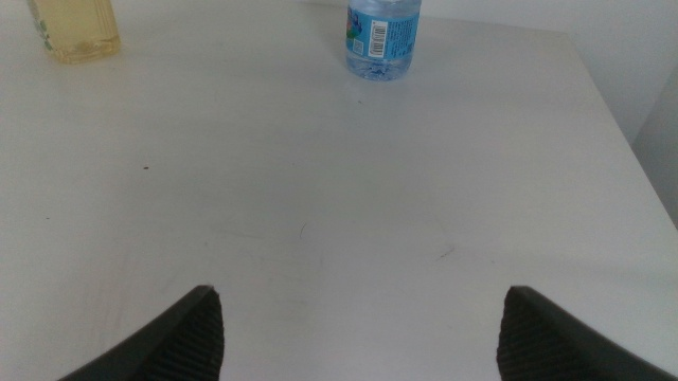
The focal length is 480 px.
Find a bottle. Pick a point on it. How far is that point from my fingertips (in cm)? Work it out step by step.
Where the fingertips would meet: pixel (365, 317), depth ≈ 11.9 cm
Bottle: pixel (382, 21), depth ≈ 43.4 cm
Forward = object depth - fingertip depth = 43.4 - 11.9 = 31.5 cm
Right of the fingertips ≈ 3.3 cm
Down from the fingertips ≈ -18.4 cm
Total distance = √(forward² + right² + down²) = √(31.5² + 3.3² + (-18.4)²) = 36.6 cm
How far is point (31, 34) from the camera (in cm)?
49.0
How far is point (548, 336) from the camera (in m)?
0.094
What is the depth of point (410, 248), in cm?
30.8
